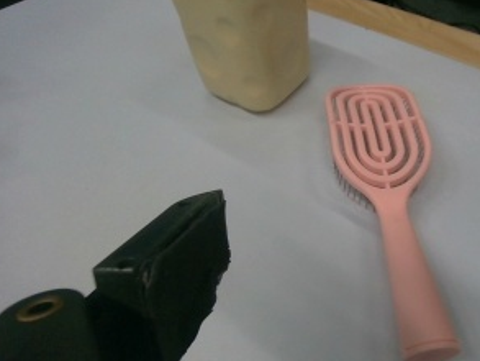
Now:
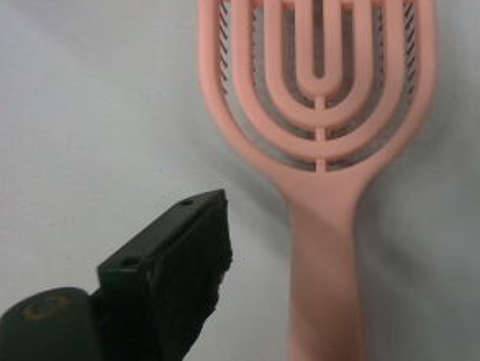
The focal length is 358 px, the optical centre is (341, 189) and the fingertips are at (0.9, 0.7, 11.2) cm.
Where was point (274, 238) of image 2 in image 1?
[363, 238]
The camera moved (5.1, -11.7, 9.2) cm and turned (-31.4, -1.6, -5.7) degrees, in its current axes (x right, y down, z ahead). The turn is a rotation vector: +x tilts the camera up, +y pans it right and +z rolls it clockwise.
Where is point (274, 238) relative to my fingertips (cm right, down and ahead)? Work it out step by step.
In image 1: (363, 238)
Lens distortion: small
With the camera's turn undone = (363, 238) rotated by (31.4, 1.6, 5.7) degrees = (381, 36)
Disparity in y = 36 - 238 = -202 px
Pixels from centre = 36 - 189 = -153 px
Depth = (focal length * move down - pixels from centre * move ahead) / disparity = (358 * (-11.7) - (-153) * 9.2) / (-202) = (-4188.6 - (-1407.6)) / (-202) = -2781 / (-202) = 13.8 cm
Right of the camera = (x - centre x) * depth / focal length = (274 - 341) * 13.8 / 358 = -2.6 cm
Down from the camera = (y - centre y) * depth / focal length = (238 - 189) * 13.8 / 358 = 1.9 cm
Offset = (right, down, depth) - fingertips = (-2.6, 1.9, 13.8) - (0.9, 0.7, 11.2) = (-3.5, 1.2, 2.6) cm
Would closing now pinch that exact spot? no
